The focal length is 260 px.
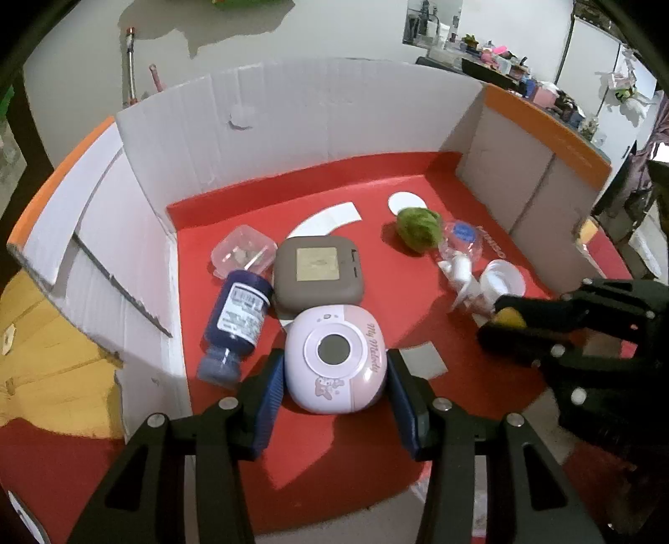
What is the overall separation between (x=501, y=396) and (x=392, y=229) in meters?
0.133

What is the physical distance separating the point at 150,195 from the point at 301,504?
0.200m

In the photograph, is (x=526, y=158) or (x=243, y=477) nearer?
(x=243, y=477)

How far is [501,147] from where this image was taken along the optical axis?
6.25 inches

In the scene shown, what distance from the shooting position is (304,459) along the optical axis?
10.0 cm

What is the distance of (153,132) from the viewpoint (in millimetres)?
101

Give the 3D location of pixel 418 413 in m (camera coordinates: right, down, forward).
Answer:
(0.027, 0.040, 0.074)

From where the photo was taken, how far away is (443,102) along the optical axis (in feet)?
0.496

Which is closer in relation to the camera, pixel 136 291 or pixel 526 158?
pixel 136 291

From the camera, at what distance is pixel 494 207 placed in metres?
0.191

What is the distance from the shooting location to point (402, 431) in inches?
3.19

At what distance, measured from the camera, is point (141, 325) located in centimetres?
10.4

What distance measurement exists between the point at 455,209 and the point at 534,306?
11.2 cm

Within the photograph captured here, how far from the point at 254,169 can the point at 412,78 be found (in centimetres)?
13.3

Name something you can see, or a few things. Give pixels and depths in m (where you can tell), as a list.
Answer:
- grey square case [318, 274]: 0.134 m
- dark blue bottle [236, 322]: 0.110 m
- clear small container [243, 255]
- open cardboard box [293, 126]: 0.142 m

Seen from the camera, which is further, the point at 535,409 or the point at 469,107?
the point at 469,107

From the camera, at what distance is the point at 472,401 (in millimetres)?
115

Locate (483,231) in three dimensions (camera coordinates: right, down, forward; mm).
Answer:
(122, -49, 183)
